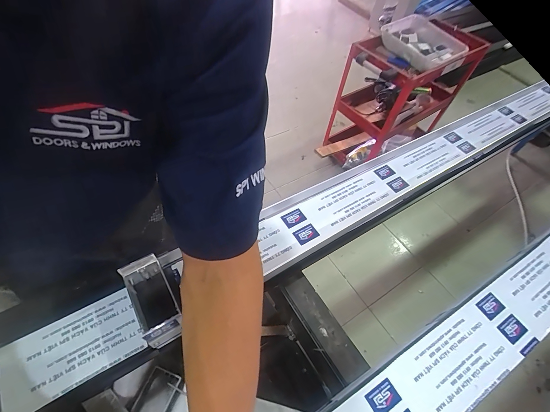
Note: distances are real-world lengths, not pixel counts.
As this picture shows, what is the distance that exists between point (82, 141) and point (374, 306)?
4.472ft

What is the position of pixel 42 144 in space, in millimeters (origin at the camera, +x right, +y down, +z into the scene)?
(-165, -43, 197)

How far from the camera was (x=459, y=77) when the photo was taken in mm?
1714

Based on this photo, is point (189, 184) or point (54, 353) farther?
point (54, 353)

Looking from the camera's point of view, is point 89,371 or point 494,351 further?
point 494,351

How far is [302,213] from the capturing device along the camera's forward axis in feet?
1.776

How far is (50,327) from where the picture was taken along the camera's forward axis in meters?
0.398

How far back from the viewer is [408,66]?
4.365ft

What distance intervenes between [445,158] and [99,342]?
2.512 feet

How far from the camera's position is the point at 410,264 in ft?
4.765

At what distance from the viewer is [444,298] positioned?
1.345 metres

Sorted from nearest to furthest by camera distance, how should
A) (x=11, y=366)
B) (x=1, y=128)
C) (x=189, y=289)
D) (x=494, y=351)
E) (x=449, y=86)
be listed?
(x=1, y=128) < (x=189, y=289) < (x=11, y=366) < (x=494, y=351) < (x=449, y=86)

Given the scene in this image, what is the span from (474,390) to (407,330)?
3.126ft

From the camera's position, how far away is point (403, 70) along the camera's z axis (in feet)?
4.335

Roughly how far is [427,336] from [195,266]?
0.381 meters

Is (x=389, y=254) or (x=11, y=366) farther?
(x=389, y=254)

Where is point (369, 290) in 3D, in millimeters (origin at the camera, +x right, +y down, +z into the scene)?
(461, 415, 1363)

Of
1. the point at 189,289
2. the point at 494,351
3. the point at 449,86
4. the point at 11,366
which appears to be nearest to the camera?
the point at 189,289

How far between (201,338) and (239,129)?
192mm

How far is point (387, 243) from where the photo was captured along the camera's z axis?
1541mm

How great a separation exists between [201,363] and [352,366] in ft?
0.989

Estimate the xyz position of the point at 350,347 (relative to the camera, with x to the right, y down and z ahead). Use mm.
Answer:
(125, 235, 462)

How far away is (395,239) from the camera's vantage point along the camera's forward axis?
5.005 ft
